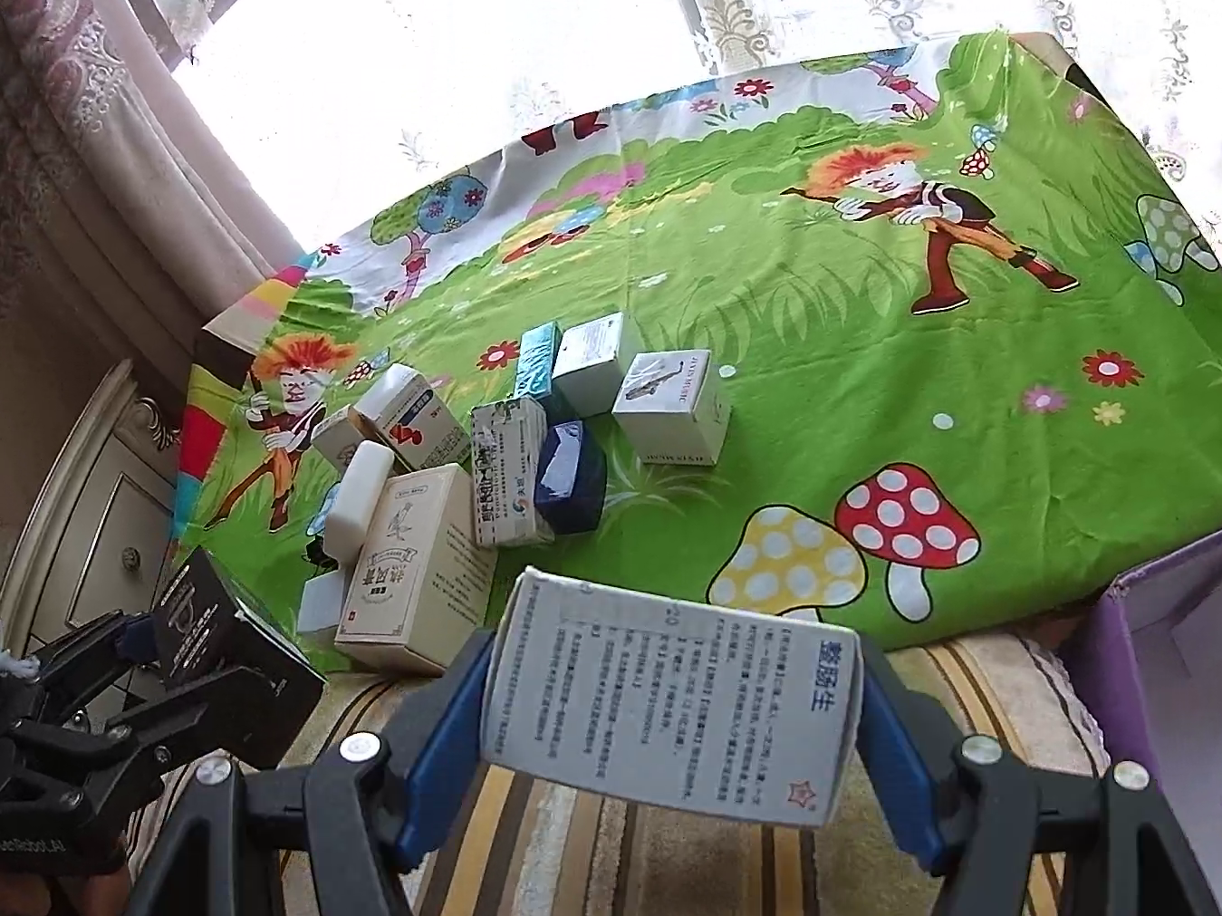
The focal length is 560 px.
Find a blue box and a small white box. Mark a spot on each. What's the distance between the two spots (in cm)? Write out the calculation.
Blue box: pixel (572, 461), depth ≈ 26.6 cm
Small white box: pixel (672, 408), depth ≈ 24.5 cm
Offset across the image ≈ 5.3 cm
Depth offset = 26.6 - 24.5 = 2.1 cm
Total distance = sqrt(offset across the image^2 + depth offset^2) = sqrt(5.3^2 + 2.1^2) = 5.7 cm
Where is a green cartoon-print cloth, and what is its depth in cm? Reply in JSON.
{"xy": [999, 375], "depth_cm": 24.3}
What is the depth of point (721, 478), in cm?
26.5
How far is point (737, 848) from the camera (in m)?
0.118
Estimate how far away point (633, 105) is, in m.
0.556
